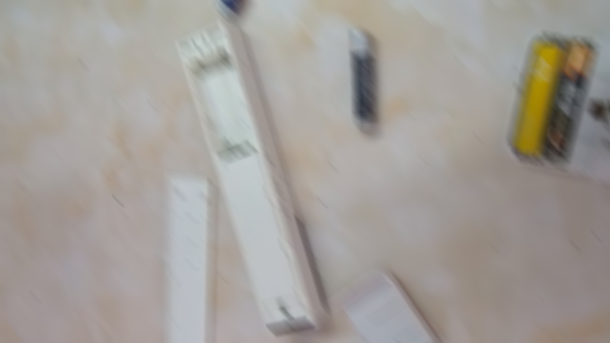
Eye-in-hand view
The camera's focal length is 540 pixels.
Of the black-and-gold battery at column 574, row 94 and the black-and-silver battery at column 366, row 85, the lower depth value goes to the black-and-gold battery.
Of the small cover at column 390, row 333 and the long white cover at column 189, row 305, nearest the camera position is the small cover.
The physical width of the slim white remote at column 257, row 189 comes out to 1.4 inches.
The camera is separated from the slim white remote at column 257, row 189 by 10.9 inches.
